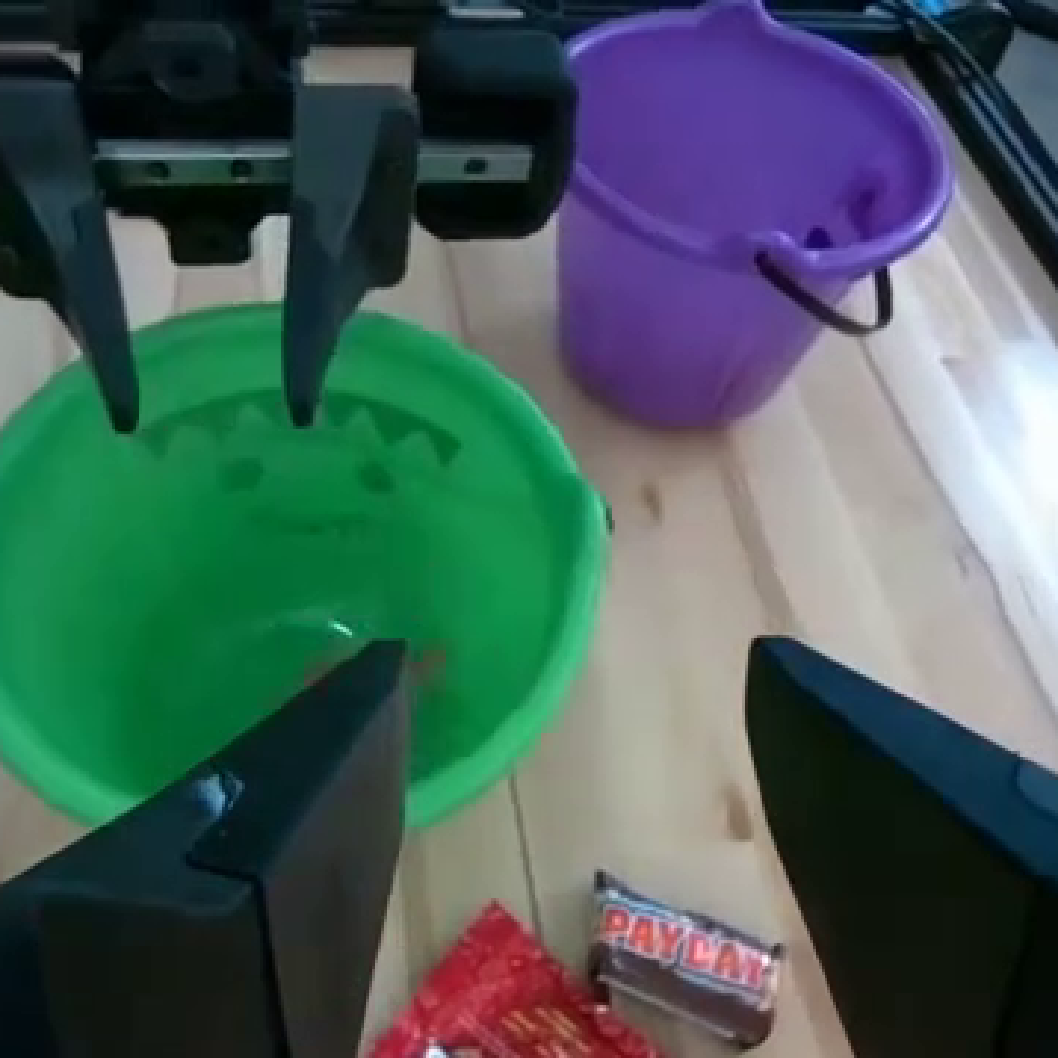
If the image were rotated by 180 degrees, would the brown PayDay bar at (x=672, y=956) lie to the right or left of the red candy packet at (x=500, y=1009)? Left
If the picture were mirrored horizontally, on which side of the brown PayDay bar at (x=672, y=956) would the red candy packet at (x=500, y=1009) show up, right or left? Right
